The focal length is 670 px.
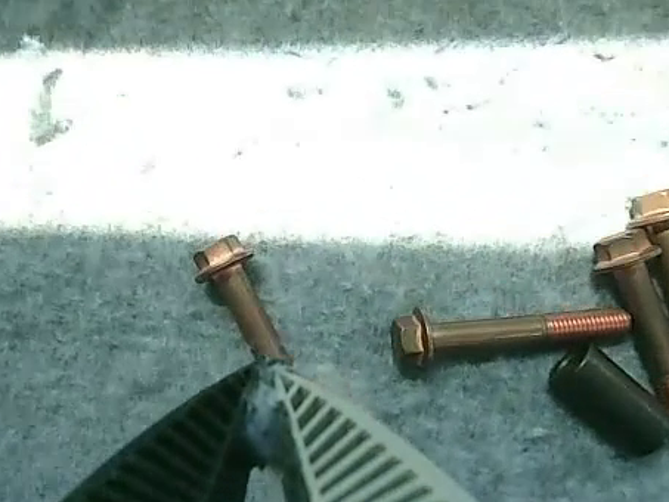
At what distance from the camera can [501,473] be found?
0.692 feet

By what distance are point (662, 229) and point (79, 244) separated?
18.6 cm

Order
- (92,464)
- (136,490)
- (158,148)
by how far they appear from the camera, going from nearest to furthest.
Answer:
1. (136,490)
2. (92,464)
3. (158,148)

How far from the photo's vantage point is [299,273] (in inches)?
8.63

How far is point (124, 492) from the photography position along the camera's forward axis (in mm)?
89

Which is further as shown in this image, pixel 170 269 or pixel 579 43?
pixel 579 43

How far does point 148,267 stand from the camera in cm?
21.7

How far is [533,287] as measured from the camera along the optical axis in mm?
222

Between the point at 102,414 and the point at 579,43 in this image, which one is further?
the point at 579,43

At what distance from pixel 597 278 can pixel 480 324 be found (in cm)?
4.5

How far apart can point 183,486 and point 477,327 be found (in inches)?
5.28

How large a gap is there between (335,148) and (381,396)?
84 mm

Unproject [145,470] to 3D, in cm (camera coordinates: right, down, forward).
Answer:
(-2.7, 3.2, 9.4)

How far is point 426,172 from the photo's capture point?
228 millimetres

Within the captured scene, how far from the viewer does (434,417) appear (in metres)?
0.213

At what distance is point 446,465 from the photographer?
0.210 meters

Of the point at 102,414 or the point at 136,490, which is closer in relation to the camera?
the point at 136,490

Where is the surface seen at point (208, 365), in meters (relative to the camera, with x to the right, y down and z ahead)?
(-0.041, 0.037, 0.212)

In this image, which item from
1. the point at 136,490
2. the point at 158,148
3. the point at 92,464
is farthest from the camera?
the point at 158,148

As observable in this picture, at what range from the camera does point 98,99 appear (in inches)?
8.95

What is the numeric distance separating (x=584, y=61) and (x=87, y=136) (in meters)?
0.171

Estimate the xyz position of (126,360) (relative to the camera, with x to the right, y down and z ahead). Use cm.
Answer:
(-6.7, 3.6, 21.1)

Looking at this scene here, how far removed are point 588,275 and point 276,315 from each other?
10.3cm
